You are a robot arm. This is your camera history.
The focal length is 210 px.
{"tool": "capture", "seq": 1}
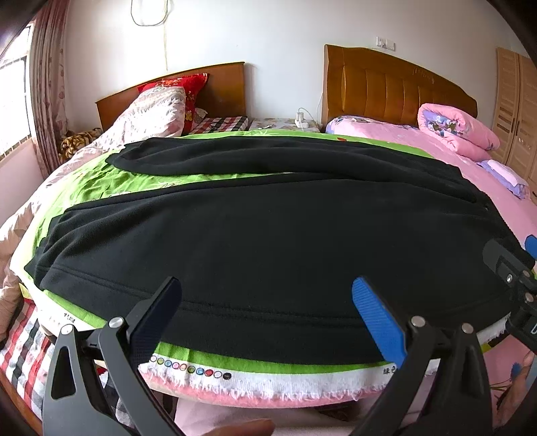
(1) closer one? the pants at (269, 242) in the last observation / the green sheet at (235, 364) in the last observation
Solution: green sheet
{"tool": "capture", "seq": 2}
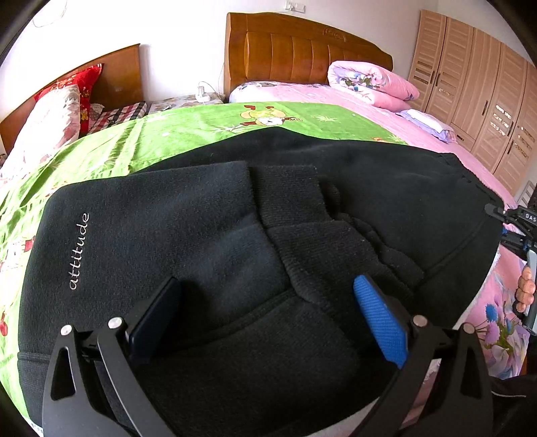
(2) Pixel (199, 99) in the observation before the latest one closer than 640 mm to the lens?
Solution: nope
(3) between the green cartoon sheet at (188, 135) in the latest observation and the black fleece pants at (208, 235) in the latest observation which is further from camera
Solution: green cartoon sheet
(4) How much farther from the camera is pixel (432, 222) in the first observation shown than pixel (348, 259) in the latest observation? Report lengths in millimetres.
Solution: 94
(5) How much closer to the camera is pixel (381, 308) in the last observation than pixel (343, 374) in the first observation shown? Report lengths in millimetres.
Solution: 34
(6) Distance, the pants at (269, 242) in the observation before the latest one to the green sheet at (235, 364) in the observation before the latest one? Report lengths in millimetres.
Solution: 119
